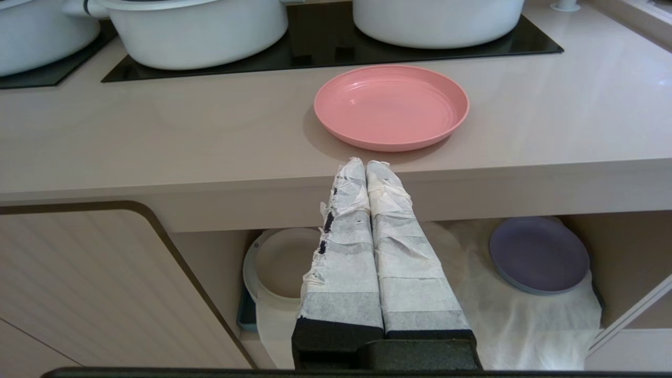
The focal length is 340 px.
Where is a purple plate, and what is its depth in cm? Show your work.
Location: (539, 254)
Opposite edges: (490, 255), (588, 255)
Apparent span = 588 - 490 = 98 px
Actual span ≈ 19.9 cm
Depth = focal length · actual span / apparent span = 340 · 19.9 / 98 = 69.0 cm
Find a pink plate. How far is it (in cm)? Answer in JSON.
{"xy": [390, 106], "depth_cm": 47.9}
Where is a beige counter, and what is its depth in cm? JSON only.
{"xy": [157, 136], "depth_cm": 47.3}
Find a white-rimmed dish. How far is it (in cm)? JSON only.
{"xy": [281, 263], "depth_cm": 80.6}
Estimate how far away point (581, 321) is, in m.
0.710
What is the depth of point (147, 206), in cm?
43.3
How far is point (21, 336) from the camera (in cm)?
72.2
